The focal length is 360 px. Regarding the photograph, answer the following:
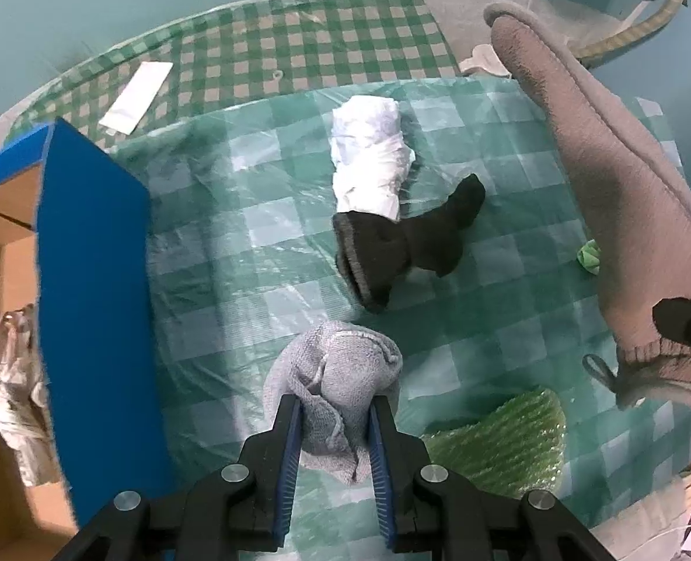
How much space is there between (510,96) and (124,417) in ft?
1.184

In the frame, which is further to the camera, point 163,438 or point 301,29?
point 301,29

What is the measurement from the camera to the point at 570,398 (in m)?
0.212

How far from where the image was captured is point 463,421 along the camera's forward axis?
0.209 meters

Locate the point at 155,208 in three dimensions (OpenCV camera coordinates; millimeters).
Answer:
(-135, -54, 228)

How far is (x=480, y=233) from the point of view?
0.756 feet

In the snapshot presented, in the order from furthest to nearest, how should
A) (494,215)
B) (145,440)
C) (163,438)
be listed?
(494,215)
(163,438)
(145,440)

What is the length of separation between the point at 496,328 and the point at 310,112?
0.200m

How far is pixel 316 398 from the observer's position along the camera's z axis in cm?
10.9

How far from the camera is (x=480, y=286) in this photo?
224 millimetres

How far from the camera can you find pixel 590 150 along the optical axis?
9.9 cm

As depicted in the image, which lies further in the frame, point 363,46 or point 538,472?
point 363,46

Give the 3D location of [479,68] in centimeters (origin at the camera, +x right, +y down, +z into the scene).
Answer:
(35.3, -56.3, 77.3)

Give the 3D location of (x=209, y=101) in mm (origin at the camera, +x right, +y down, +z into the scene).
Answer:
(-261, -359, 606)

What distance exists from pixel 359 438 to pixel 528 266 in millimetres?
182

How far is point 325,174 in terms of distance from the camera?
0.771ft

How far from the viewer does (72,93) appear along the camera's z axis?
0.612 meters

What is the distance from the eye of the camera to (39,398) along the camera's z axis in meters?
0.192

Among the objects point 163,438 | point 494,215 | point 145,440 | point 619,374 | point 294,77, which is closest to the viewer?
point 619,374

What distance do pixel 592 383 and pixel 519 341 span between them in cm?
7.7

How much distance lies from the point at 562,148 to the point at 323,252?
0.507 ft

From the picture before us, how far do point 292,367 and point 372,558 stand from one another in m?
0.180

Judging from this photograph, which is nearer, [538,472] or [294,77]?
[538,472]
